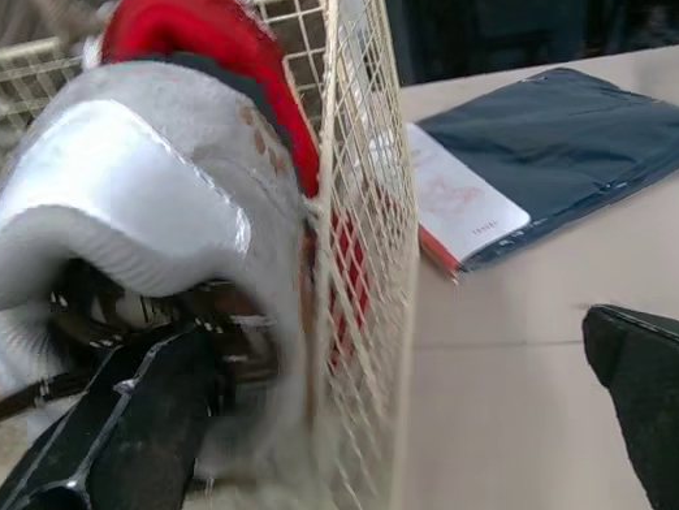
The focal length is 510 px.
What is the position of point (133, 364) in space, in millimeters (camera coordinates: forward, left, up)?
(74, 30, -16)

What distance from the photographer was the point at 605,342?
0.296ft

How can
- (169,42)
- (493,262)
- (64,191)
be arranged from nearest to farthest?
(64,191) → (169,42) → (493,262)

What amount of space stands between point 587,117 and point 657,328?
14.01 inches

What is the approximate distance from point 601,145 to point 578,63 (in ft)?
0.55

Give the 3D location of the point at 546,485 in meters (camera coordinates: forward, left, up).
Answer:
(0.207, -0.088, -0.098)

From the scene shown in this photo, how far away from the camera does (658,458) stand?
0.243 ft

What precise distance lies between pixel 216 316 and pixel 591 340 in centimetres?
7.0

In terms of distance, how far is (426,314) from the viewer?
0.30 m

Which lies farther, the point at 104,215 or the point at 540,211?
the point at 540,211

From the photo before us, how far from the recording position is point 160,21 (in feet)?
0.39

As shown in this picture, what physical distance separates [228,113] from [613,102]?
400 mm

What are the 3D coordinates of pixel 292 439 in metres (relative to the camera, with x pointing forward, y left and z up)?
(0.099, 0.010, -0.036)

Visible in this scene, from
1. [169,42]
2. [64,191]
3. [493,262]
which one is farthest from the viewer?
[493,262]

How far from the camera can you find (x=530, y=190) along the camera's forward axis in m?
0.33

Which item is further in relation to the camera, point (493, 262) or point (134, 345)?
point (493, 262)

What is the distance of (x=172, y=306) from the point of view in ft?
0.27

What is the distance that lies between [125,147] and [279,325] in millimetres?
36

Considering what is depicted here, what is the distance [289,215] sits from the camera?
0.10 metres

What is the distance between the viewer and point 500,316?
28.3 centimetres

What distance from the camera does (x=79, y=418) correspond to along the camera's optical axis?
63mm

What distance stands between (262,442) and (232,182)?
0.156 ft

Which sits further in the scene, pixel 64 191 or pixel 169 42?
pixel 169 42
